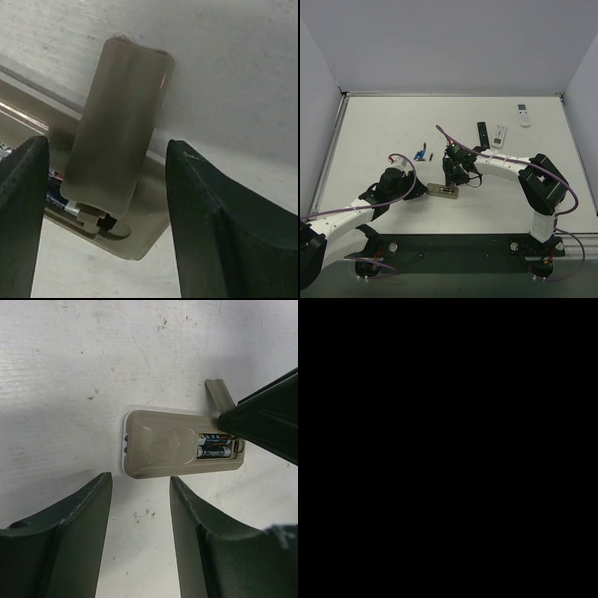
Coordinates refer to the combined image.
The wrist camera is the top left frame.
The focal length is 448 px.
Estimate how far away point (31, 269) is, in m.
0.120
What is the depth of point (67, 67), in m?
0.158
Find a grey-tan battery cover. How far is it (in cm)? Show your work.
Location: (119, 115)
Edges: (89, 205), (144, 47)
Size in the image = √((144 - 89)² + (205 - 47)²) = 167 px
Real size ≈ 5.4 cm
Distance from the camera = focal length × real size / size in the image = 448 × 5.4 / 167 = 14.5 cm
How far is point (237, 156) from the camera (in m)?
0.157
